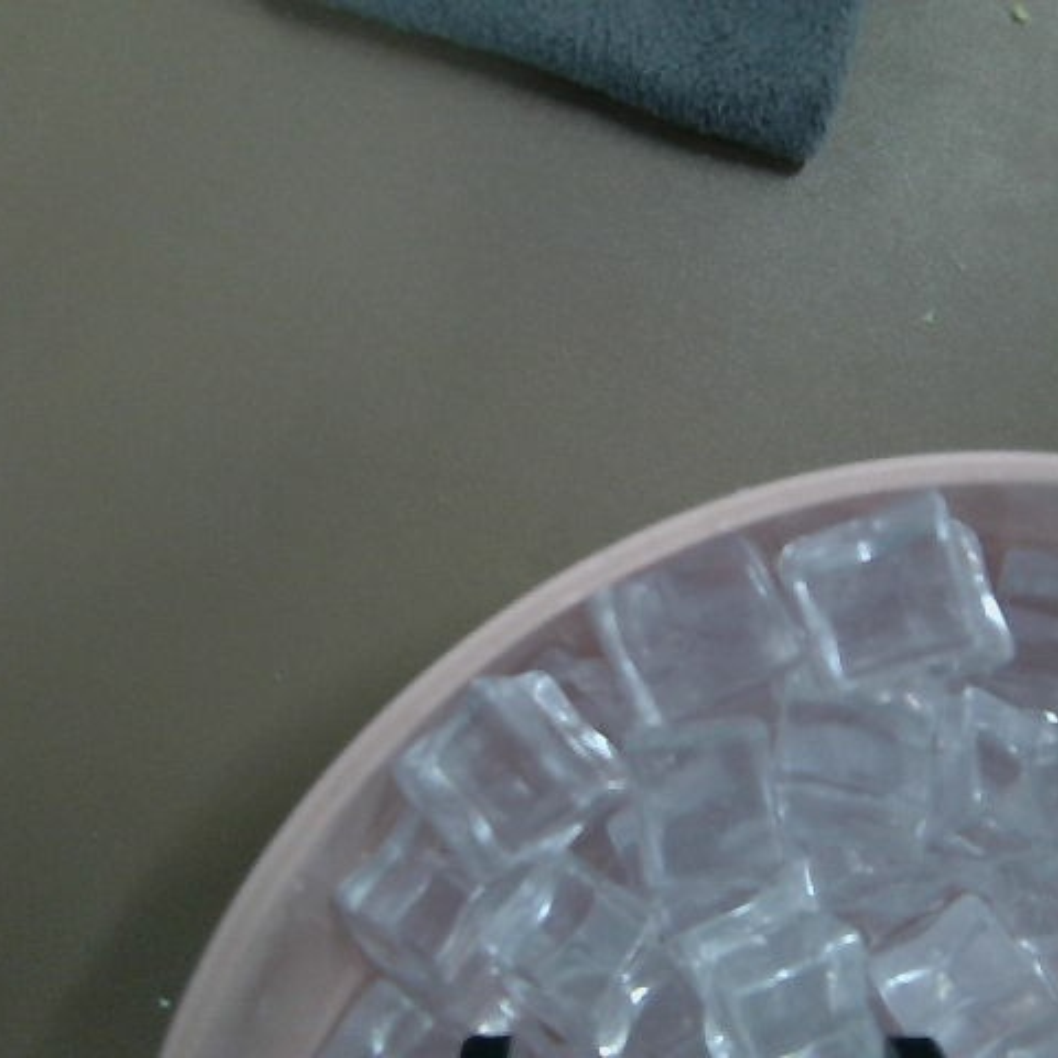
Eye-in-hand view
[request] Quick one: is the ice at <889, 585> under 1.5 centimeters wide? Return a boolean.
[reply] False
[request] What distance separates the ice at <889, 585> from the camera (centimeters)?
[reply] 16.6 centimeters.
